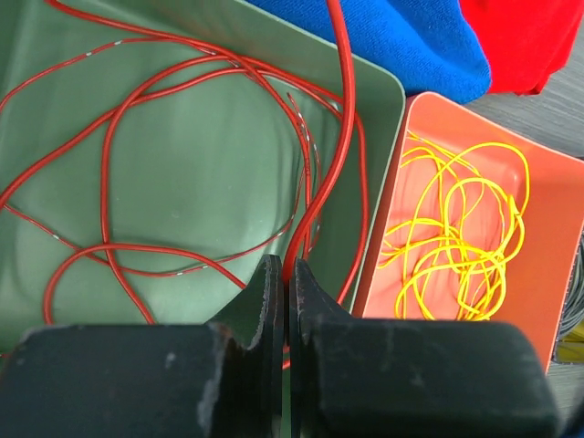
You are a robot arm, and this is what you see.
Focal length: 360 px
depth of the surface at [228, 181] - 0.21 m
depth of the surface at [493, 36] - 0.23 m
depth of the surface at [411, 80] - 0.19 m
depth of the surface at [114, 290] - 0.19 m
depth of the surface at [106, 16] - 0.18 m
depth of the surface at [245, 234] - 0.22 m
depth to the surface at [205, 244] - 0.21 m
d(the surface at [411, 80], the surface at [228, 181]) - 0.12 m
